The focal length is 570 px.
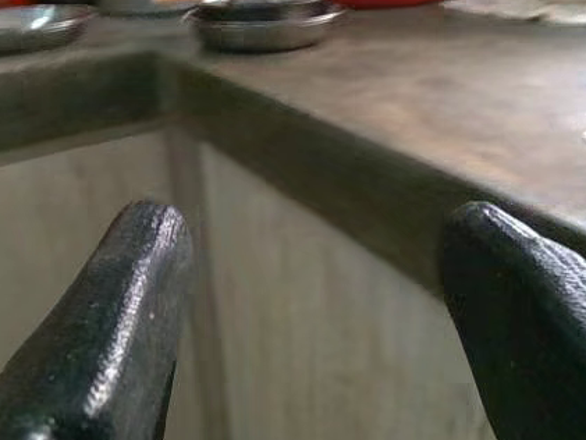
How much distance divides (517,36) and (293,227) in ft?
1.028

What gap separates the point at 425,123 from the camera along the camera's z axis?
35.4 centimetres

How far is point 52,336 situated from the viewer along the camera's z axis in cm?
6.4

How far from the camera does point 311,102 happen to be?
39.8 centimetres

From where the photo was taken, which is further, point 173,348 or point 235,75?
point 235,75

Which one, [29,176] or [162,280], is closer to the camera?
[162,280]

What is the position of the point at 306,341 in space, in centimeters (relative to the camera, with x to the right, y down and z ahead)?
(1.2, 11.3, 54.1)

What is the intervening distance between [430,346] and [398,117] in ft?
0.491

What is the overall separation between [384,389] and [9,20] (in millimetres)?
617

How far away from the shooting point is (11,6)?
31.14 inches

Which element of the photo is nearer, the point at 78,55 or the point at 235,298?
the point at 78,55

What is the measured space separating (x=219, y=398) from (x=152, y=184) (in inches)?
14.22

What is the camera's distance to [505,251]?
0.275 ft

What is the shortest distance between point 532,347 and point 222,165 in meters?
0.518

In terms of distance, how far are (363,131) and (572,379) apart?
28.7 cm

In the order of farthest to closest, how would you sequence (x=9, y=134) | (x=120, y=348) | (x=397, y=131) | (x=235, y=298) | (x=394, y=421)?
(x=235, y=298), (x=9, y=134), (x=394, y=421), (x=397, y=131), (x=120, y=348)

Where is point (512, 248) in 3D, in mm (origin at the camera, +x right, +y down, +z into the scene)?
(32, 4, 84)

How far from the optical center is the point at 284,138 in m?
0.415

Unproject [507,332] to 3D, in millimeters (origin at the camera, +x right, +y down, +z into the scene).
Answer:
(29, 15, 81)

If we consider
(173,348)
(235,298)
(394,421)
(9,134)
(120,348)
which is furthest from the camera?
(235,298)

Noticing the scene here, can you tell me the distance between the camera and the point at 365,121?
0.359 meters

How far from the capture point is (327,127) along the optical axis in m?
0.368

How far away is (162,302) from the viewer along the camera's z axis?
78 mm
